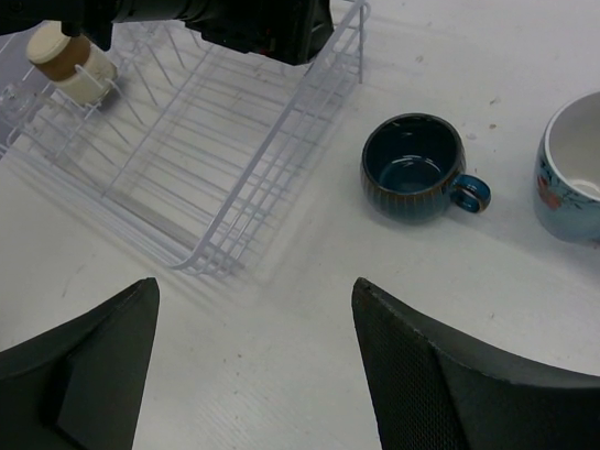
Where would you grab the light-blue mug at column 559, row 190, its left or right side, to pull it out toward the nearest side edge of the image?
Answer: right
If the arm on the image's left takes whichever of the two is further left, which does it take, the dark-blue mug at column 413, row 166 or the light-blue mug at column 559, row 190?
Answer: the dark-blue mug
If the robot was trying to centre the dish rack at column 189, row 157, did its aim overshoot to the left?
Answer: no
